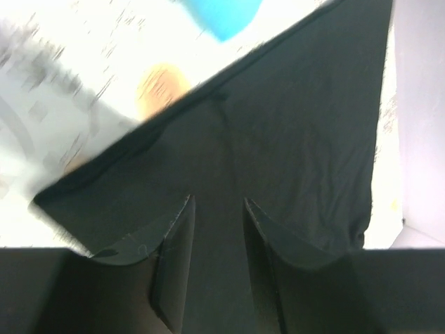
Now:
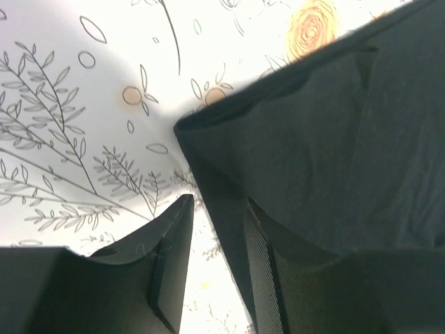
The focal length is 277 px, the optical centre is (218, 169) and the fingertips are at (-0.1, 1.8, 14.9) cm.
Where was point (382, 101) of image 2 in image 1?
[254, 132]
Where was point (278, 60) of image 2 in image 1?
[133, 124]
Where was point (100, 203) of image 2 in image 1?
out of view
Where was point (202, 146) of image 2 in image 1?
[71, 211]
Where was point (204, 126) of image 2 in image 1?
[67, 193]
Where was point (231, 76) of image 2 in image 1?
[88, 147]
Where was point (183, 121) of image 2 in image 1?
[43, 194]
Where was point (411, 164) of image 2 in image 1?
[304, 173]
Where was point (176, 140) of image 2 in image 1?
[41, 212]
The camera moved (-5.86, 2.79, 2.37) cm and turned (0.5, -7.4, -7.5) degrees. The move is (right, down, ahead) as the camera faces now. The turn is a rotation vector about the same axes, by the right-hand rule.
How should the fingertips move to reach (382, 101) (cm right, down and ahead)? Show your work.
Match in image 1: (254, 132)
Lens distortion: small
With the camera's turn undone = (254, 132) rotated by (-0.5, 7.4, 7.5) degrees = (296, 141)
Shift in x = 296 - 382 = -86 px
Pixels from centre = 296 - 218 = 78 px
Depth = (focal length × move right - pixels from centre × move ahead) / shift = (277 × (-5.86) - 78 × 2.37) / (-86) = (-1623.22 - 184.86) / (-86) = -1808.08 / (-86) = 21.0 cm
Right of the camera ≈ 12.7 cm
Down from the camera ≈ -5.2 cm
Offset = (right, down, depth) - fingertips = (12.7, -5.2, 21.0) - (-0.1, 1.8, 14.9) = (12.8, -7.0, 6.1) cm
Between the fingers? no
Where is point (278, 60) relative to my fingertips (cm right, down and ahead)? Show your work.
Match in image 1: (133, 124)
Lens distortion: small
With the camera's turn undone = (133, 124) rotated by (-0.5, 7.4, 7.5) degrees = (177, 120)
Shift in x = 177 - 278 = -101 px
Pixels from centre = 177 - 218 = -41 px
Depth = (focal length × move right - pixels from centre × move ahead) / shift = (277 × (-5.86) - (-41) × 2.37) / (-101) = (-1623.22 - (-97.17)) / (-101) = -1526.05 / (-101) = 15.1 cm
Right of the camera = (x - centre x) × depth / focal length = (278 - 218) × 15.1 / 277 = 3.3 cm
Down from the camera = (y - centre y) × depth / focal length = (60 - 169) × 15.1 / 277 = -5.9 cm
Offset = (right, down, depth) - fingertips = (3.3, -5.9, 15.1) - (-0.1, 1.8, 14.9) = (3.4, -7.7, 0.2) cm
Between the fingers? no
